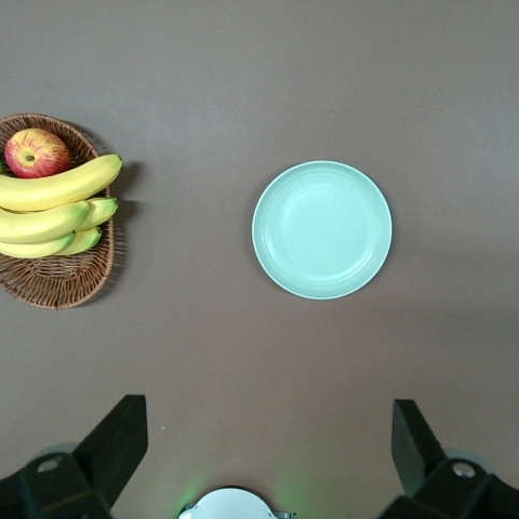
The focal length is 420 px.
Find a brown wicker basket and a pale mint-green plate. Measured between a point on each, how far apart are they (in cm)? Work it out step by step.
Brown wicker basket: pixel (51, 281), depth ≈ 64.2 cm
Pale mint-green plate: pixel (322, 218), depth ≈ 61.5 cm
Gap across the image ≈ 42.7 cm
Depth gap = 64.2 - 61.5 = 2.7 cm
Total distance = √(gap across the image² + depth gap²) = √(42.7² + 2.7²) = 42.8 cm
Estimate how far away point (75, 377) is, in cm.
68.7
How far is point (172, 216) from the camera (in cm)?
62.7
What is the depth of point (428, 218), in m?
0.61
